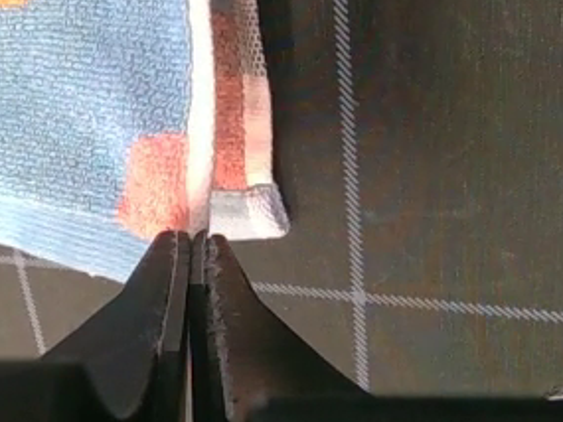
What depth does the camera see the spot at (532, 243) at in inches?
Around 7.1 inches.
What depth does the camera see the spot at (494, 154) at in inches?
Around 6.8 inches.
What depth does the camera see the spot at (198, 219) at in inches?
Around 6.5 inches.
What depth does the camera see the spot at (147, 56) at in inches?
Around 6.6 inches.
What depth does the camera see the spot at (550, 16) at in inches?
Around 6.1 inches.
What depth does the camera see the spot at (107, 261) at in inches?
Around 7.5 inches.
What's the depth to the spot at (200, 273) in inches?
Close to 4.7 inches.
